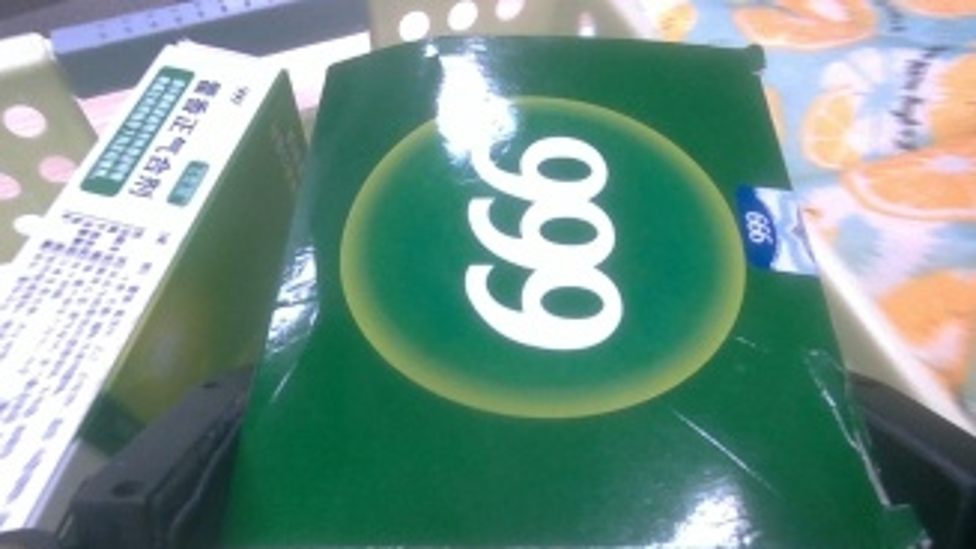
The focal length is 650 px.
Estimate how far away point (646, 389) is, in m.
0.07
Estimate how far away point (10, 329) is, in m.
0.11
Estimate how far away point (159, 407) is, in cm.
12.4
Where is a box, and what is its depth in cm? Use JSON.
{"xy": [553, 466], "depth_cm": 6.5}
